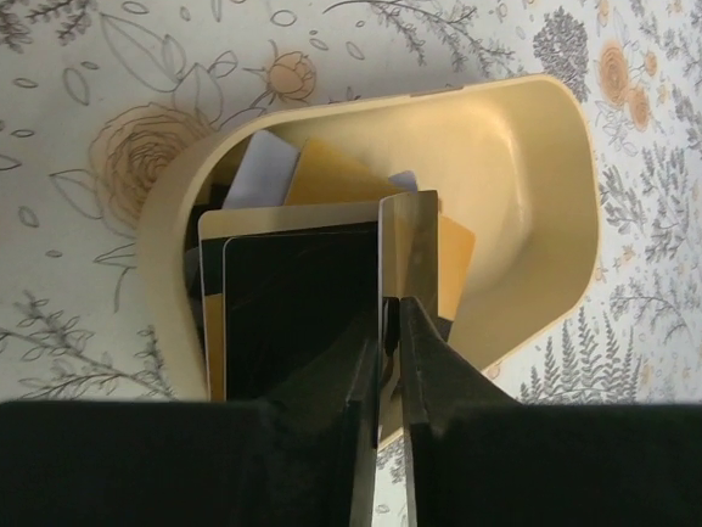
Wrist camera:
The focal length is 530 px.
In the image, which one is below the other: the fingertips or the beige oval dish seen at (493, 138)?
the fingertips
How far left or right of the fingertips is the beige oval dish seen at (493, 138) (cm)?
right 4.6
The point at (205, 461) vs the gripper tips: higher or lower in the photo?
lower
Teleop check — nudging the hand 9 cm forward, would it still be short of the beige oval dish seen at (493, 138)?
yes
